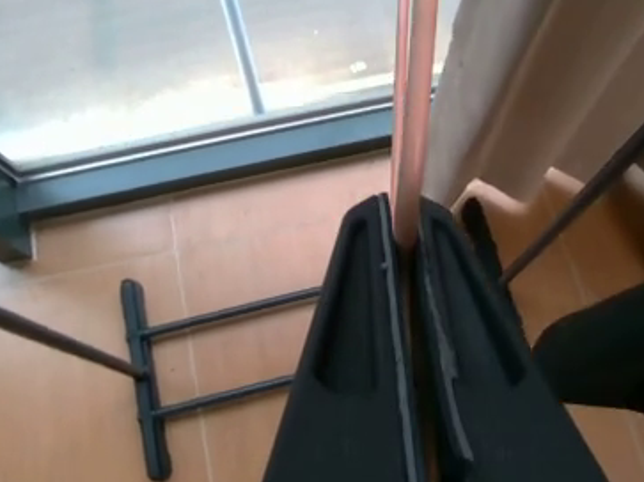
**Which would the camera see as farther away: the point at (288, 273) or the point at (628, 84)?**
point at (288, 273)

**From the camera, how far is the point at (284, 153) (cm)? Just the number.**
127

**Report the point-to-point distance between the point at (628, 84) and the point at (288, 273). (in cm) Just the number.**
72

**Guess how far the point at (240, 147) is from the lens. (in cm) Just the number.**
129

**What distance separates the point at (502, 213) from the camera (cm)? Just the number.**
125

